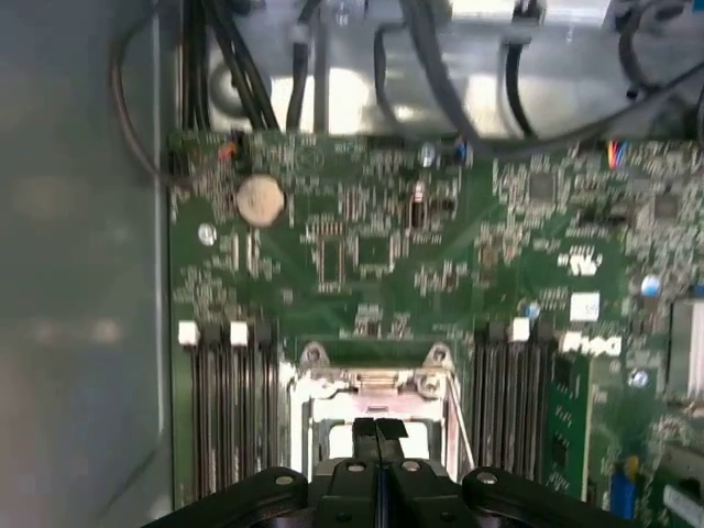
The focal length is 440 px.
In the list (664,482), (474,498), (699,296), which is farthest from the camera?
(699,296)

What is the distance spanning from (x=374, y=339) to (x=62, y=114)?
0.139m

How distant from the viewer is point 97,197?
136mm

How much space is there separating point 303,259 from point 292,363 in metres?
0.047

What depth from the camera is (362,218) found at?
0.192m

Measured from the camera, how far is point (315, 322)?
7.63 inches

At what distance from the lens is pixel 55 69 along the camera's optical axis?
0.375 feet

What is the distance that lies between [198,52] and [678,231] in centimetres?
23.4

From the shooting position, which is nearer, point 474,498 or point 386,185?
point 474,498

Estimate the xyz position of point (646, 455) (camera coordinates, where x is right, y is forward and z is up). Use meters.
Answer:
(0.137, 0.199, -0.086)

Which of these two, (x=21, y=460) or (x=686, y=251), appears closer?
(x=21, y=460)

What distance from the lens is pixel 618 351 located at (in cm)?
20.0

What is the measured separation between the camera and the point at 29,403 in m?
0.106

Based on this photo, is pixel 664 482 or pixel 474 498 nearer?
pixel 474 498

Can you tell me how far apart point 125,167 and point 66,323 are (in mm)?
62

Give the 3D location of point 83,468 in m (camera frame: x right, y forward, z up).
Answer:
(-0.081, 0.130, -0.060)

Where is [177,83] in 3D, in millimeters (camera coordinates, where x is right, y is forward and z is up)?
(-79, 197, 85)

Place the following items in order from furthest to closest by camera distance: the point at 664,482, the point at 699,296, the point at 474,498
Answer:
the point at 699,296 > the point at 664,482 > the point at 474,498

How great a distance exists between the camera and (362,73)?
20.1cm

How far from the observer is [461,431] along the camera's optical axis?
19.6 centimetres

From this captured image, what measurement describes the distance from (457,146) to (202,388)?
149 millimetres

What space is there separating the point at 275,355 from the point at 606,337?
0.152 meters

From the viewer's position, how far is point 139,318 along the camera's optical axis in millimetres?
167
